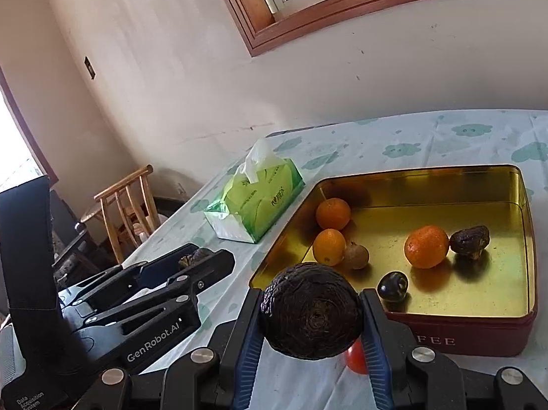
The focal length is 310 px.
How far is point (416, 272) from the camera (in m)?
0.268
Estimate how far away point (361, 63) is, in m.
0.676
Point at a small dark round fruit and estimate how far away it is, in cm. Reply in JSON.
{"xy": [312, 312], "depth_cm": 10.4}
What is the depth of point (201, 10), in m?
0.822
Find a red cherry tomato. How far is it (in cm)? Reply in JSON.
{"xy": [356, 360], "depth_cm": 20.1}
